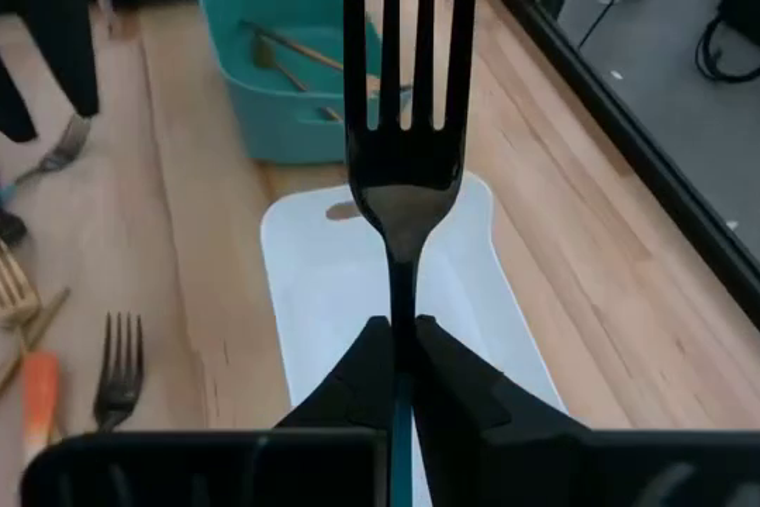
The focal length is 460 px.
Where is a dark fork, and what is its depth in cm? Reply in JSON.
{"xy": [120, 385], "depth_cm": 28.2}
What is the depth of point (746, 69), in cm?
179.1
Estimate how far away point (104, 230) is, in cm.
33.9
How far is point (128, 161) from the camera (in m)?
0.372
